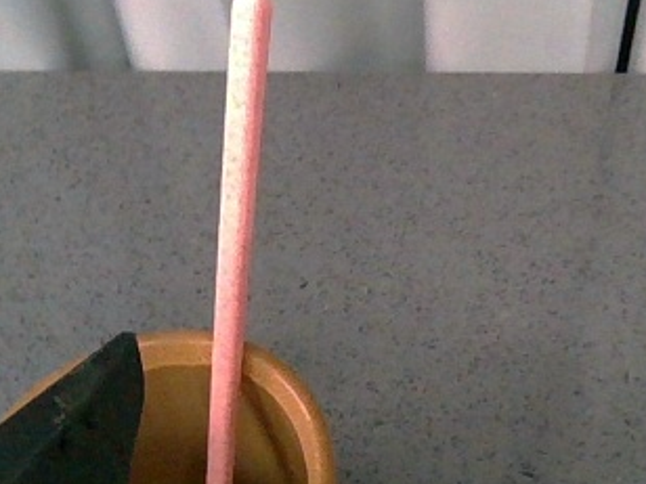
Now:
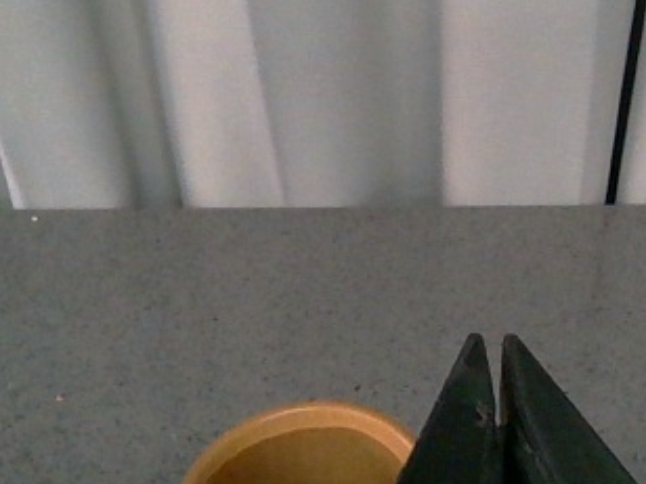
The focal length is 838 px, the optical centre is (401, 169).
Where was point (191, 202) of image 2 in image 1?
[134, 65]
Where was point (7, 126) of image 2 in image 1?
out of view
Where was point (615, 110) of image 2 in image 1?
out of view
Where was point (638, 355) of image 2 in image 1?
[640, 252]
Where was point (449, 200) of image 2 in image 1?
[432, 65]
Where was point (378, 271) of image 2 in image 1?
[342, 147]
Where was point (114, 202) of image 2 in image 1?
[45, 64]
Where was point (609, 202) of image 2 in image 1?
[619, 71]
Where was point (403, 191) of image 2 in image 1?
[380, 55]
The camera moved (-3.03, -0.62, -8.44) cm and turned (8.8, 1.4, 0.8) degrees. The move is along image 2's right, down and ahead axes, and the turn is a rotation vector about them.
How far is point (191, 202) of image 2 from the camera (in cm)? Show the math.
In image 1: (134, 65)
Lens distortion: small
With the camera's turn undone = (134, 65) rotated by (-8.8, -1.4, -0.8) degrees = (113, 198)
Shift in x = 113 − 191 = -78 px
Pixels from centre = 113 − 401 = -288 px
Depth = (focal length × move right − pixels from centre × move ahead) ÷ shift = (838 × (-3.03) − (-288) × (-8.44)) ÷ (-78) = (-2539.14 − 2430.72) ÷ (-78) = -4969.86 ÷ (-78) = 63.7 cm
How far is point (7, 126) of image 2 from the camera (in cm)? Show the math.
In image 1: out of view, so can't triangulate
Estimated depth ≈ 58.3 cm
